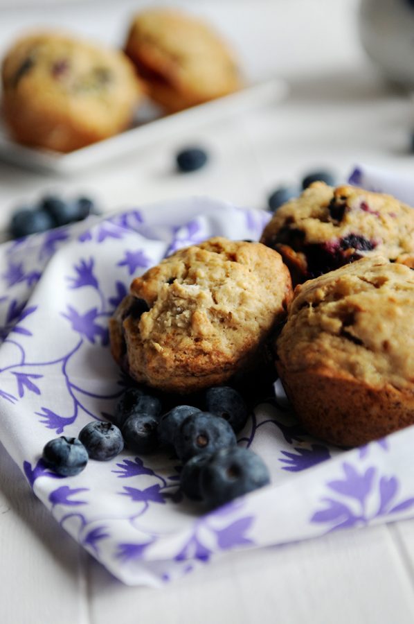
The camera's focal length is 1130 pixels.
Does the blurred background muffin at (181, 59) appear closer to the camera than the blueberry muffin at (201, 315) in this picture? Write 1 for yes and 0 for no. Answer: 0
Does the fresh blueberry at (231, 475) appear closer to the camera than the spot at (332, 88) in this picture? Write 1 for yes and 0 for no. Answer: 1
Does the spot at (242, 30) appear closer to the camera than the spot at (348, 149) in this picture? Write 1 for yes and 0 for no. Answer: 0
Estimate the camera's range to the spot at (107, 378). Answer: I'd say 37.8 cm.
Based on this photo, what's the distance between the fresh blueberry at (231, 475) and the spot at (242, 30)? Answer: Roughly 58.4 cm in a straight line.
